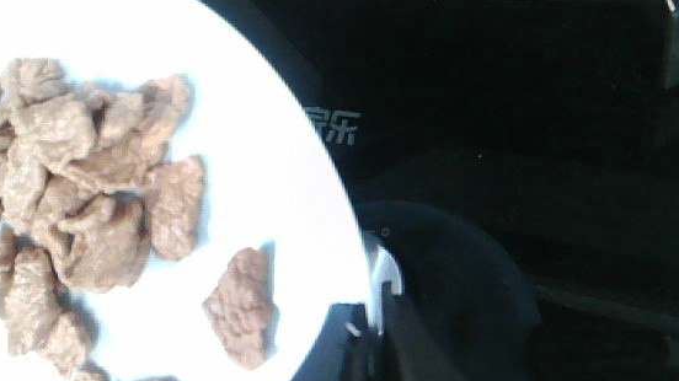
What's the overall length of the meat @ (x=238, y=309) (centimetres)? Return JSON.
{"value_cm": 2.3}
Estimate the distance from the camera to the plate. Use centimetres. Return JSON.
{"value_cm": 12.9}
